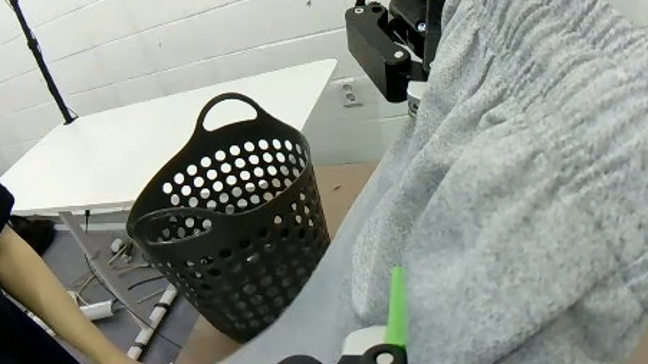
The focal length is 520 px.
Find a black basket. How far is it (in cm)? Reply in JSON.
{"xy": [227, 219], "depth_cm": 49.8}
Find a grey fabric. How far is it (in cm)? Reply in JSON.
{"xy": [579, 176], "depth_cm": 8.0}
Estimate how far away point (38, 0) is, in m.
2.180
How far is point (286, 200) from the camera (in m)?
0.538
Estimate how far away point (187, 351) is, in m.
0.641
